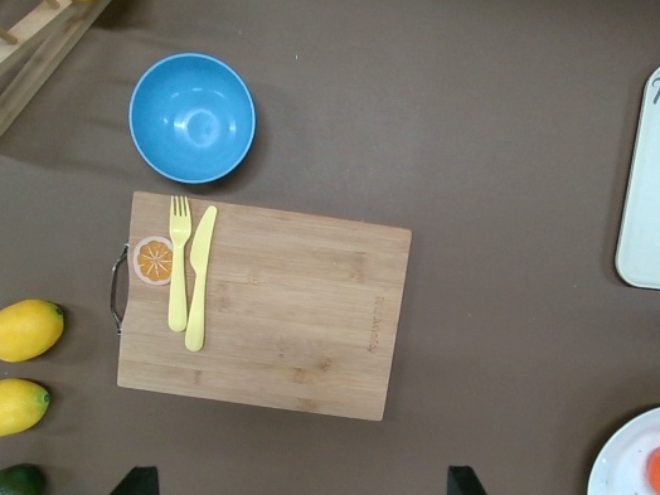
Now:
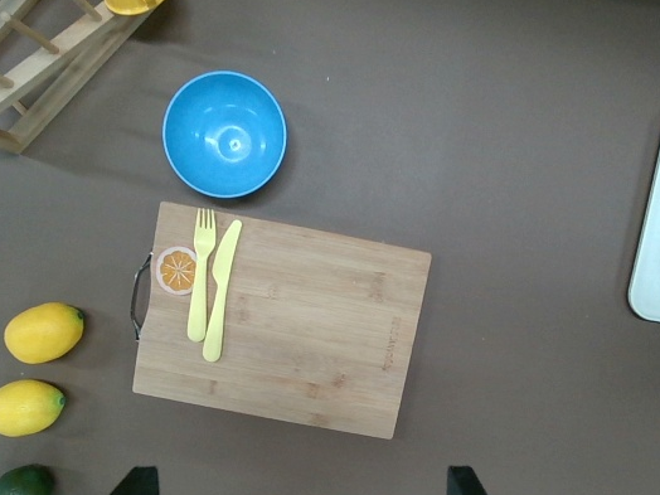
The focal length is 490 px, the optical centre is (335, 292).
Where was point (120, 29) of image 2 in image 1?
[80, 17]
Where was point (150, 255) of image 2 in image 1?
[126, 246]
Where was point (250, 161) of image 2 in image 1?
[220, 145]
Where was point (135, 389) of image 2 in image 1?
[119, 383]
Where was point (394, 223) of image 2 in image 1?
[372, 201]
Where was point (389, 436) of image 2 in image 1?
[379, 418]
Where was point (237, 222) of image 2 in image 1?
[212, 208]
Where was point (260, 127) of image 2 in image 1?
[228, 110]
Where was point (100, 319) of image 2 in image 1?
[80, 314]
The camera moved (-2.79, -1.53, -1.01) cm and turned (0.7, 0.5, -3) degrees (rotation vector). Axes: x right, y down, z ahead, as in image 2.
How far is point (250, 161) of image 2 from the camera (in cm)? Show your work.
Same point in image 1: (220, 145)
Lens distortion: small
With the camera's turn undone = (220, 145) rotated by (-0.7, -0.5, 3) degrees = (224, 145)
Disparity in x = 224 − 250 = -26 px
Pixels from centre = 224 − 335 = -111 px
Depth = (focal length × move right − pixels from centre × move ahead) ÷ disparity = (490 × (-2.79) − (-111) × (-1.01)) ÷ (-26) = (-1367.1 − 112.11) ÷ (-26) = -1479.21 ÷ (-26) = 56.9 cm
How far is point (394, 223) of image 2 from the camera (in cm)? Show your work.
Same point in image 1: (372, 201)
Lens distortion: small
With the camera's turn undone = (372, 201) rotated by (-0.7, -0.5, 3) degrees = (372, 209)
Disparity in x = 372 − 394 = -22 px
Pixels from centre = 372 − 335 = 37 px
Depth = (focal length × move right − pixels from centre × move ahead) ÷ disparity = (490 × (-2.79) − 37 × (-1.01)) ÷ (-22) = (-1367.1 − (-37.37)) ÷ (-22) = -1329.73 ÷ (-22) = 60.4 cm
